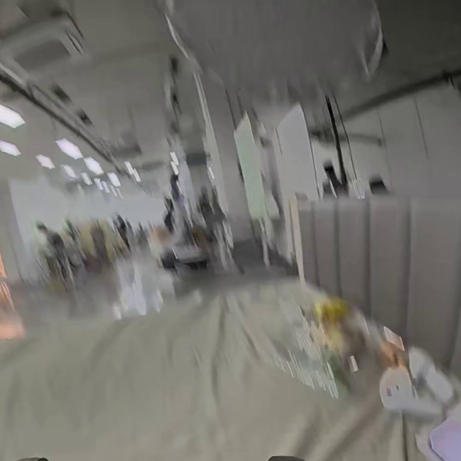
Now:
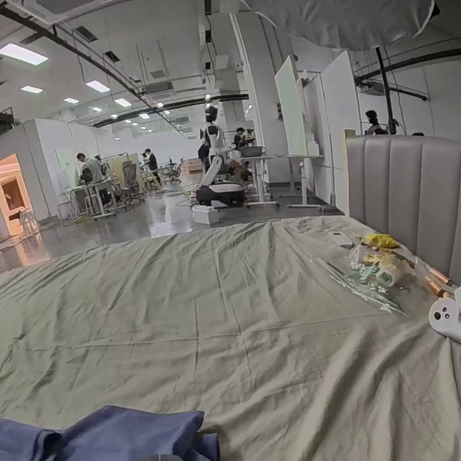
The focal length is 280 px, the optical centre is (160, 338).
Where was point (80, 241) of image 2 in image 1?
[52, 308]
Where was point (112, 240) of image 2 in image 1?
[79, 309]
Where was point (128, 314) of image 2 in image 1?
[73, 409]
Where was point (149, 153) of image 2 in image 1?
[119, 218]
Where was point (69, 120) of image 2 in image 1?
[42, 182]
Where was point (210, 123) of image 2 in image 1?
[175, 190]
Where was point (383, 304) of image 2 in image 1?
[330, 388]
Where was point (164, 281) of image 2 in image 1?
[112, 370]
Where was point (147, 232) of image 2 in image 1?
[117, 299]
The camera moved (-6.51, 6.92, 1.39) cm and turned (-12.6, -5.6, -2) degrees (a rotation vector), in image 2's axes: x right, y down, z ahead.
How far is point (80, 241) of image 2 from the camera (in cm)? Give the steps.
In image 1: (52, 308)
Lens distortion: too large to triangulate
Depth by eye ~ 404.9 cm
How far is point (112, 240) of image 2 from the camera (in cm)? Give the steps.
In image 1: (79, 309)
Lens distortion: small
Corrected for the turn = (79, 309) rotated by (12.6, 5.6, 2) degrees = (107, 243)
Shift in x = 107 - 112 = -5 px, too small to triangulate
Depth by eye ~ 362.7 cm
